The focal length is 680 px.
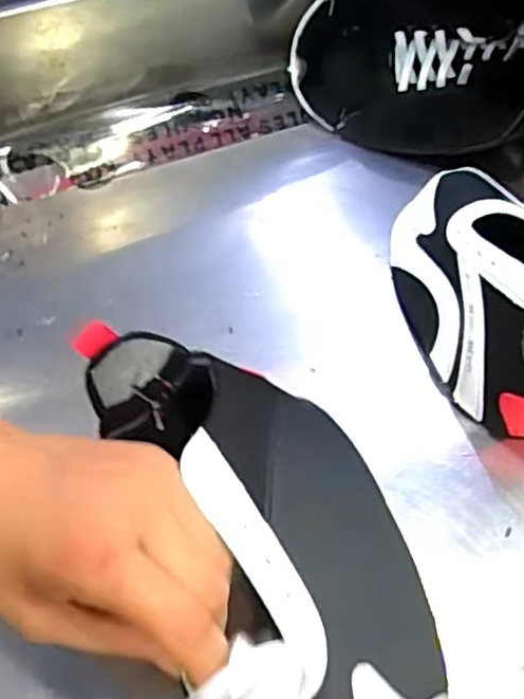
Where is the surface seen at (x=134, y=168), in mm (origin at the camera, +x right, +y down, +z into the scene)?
(-97, -140, 538)

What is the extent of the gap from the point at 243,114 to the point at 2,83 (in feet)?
0.581

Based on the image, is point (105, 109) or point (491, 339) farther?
point (105, 109)

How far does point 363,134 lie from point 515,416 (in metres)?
0.279

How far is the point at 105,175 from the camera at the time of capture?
0.538 metres

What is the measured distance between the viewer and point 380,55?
1.760 feet

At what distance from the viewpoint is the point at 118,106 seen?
552 mm

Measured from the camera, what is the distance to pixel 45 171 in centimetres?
54.5

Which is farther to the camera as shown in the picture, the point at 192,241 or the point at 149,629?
the point at 192,241

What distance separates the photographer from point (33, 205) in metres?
0.514

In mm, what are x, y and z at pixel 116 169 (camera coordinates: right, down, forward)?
(-109, -138, 535)

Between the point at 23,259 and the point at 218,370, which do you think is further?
the point at 23,259

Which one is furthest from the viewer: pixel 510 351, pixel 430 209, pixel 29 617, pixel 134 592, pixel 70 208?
pixel 70 208

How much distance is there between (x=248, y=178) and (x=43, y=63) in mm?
163

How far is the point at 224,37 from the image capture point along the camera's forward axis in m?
0.547

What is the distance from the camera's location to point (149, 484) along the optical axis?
0.259 meters

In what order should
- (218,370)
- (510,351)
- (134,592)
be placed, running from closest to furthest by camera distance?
1. (134,592)
2. (218,370)
3. (510,351)

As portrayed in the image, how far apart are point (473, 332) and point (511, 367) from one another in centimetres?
3.4

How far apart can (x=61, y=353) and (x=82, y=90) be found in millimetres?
219

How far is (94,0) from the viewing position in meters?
0.469

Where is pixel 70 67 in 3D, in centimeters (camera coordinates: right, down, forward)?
(-13.8, -20.6, 51.2)

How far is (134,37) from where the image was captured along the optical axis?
1.679 ft

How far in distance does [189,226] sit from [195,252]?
28mm
